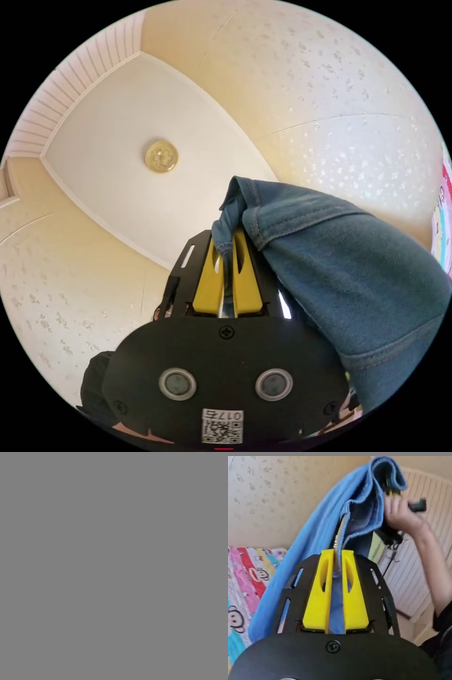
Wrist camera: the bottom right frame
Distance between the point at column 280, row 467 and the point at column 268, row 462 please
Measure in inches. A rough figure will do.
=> About 7 in.
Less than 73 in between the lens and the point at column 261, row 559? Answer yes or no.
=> Yes.
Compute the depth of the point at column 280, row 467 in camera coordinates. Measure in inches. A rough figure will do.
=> About 40 in.
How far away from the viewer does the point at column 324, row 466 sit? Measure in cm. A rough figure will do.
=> About 145 cm.
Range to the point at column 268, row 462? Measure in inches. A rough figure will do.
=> About 34 in.
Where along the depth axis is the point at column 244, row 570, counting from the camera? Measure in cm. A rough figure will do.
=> About 93 cm.
